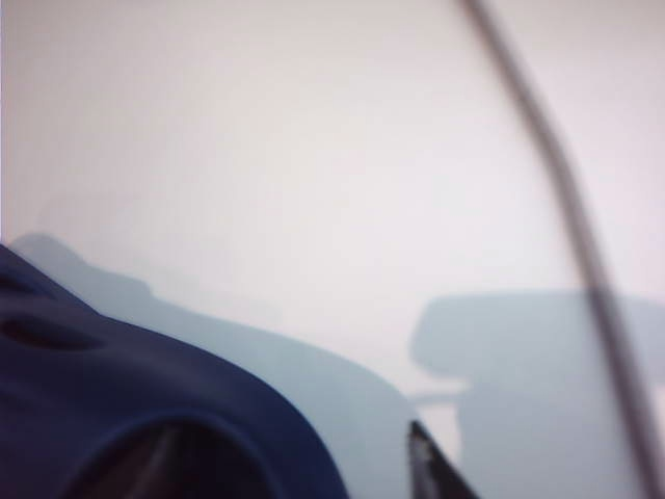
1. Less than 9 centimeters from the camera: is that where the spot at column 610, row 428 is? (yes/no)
No
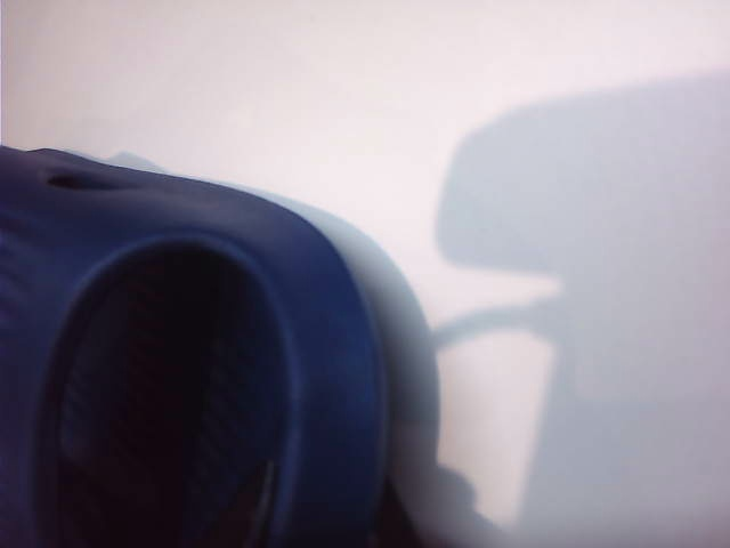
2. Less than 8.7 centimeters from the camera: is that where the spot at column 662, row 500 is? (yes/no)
Yes
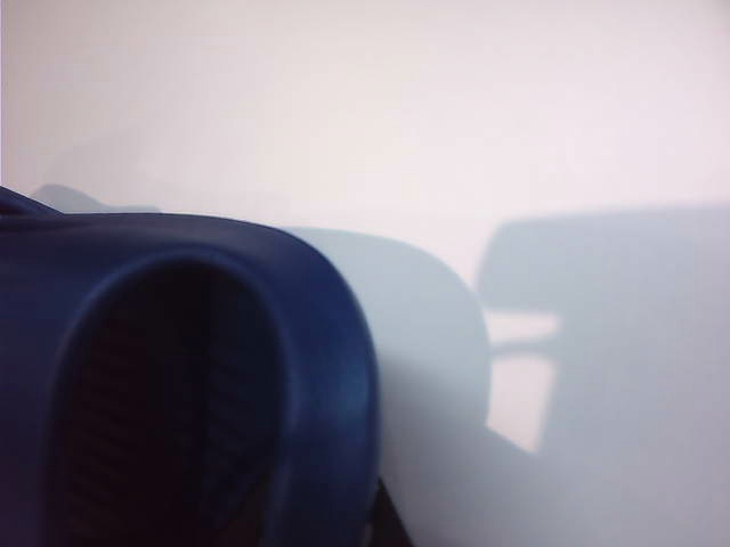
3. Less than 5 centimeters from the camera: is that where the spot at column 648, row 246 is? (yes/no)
No
